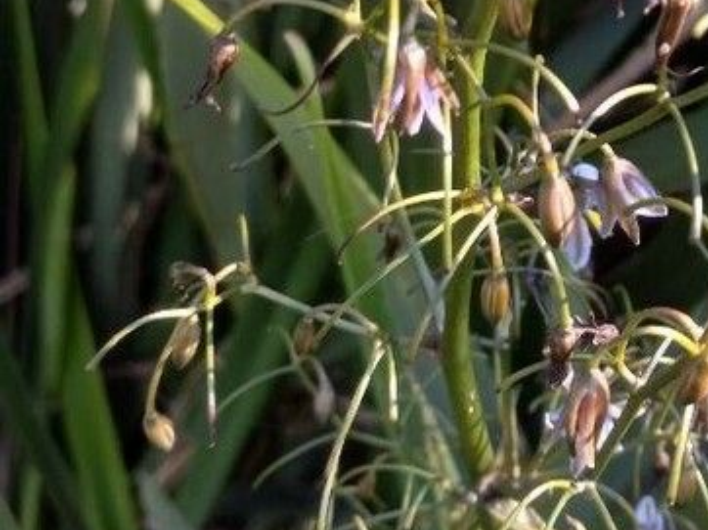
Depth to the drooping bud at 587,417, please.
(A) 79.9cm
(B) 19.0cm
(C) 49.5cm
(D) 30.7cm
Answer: D
